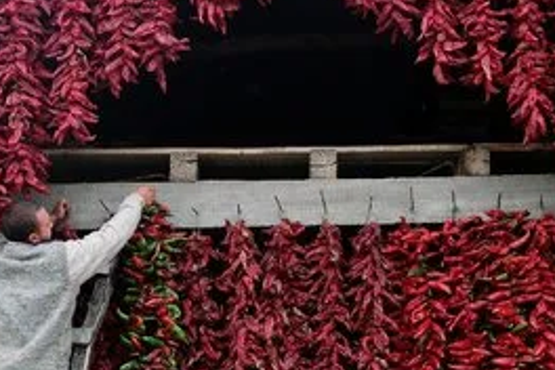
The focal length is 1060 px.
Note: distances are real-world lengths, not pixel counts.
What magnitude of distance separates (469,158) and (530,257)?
0.63m

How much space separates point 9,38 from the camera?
5.26m

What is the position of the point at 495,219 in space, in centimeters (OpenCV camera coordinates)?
(108, 17, 525)

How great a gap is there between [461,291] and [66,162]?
7.40ft

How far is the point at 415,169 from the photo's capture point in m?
7.44

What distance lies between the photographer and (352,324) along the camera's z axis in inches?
204

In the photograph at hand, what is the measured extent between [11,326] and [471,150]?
2434mm

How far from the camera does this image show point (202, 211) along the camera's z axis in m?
5.46

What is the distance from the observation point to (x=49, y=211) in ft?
17.8

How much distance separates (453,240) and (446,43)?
96 centimetres

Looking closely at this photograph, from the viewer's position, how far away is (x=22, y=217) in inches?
199

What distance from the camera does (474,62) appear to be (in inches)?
205

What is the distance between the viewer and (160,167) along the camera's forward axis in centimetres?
663

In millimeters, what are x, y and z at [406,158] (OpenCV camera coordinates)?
(700, -140, 5760)

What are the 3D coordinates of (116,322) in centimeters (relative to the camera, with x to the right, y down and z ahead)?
(-81, 69, 533)

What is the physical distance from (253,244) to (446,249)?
3.16 feet

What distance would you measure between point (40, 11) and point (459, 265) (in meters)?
2.42

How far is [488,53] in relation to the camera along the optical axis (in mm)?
5165
